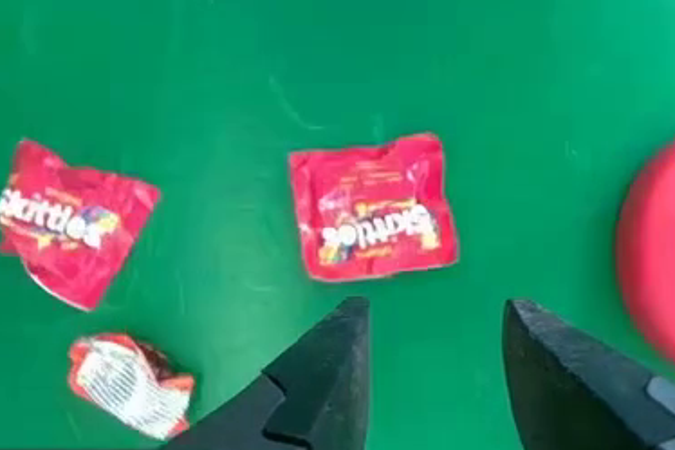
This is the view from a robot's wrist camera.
the red pack sideways correction ... left: 25 mm
fingertip plane to the red pack ... 200 mm
